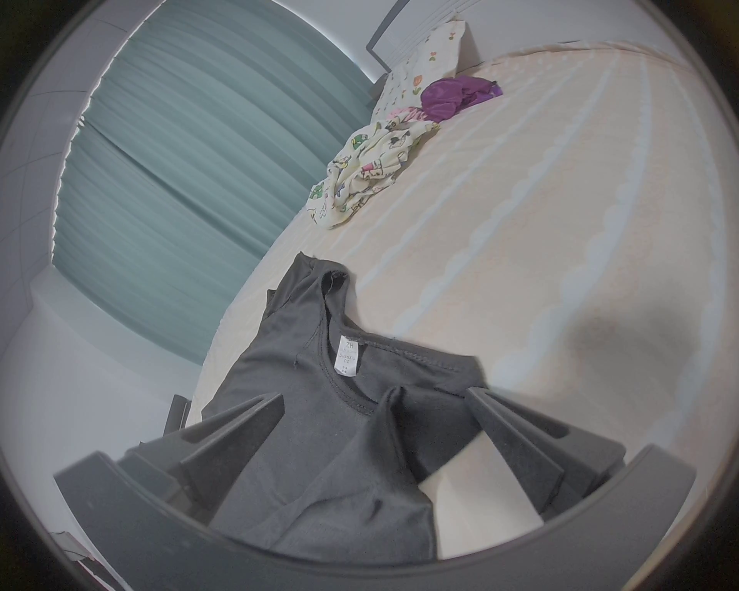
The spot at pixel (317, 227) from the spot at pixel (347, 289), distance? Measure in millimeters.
about 352 millimeters

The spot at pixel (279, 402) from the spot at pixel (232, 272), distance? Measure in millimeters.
about 1867 millimeters

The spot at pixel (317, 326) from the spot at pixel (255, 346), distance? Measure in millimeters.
about 212 millimeters

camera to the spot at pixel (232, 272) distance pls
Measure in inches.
about 60.3 inches

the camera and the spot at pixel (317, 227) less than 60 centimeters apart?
yep

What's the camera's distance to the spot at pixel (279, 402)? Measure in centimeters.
about 8.6 centimeters

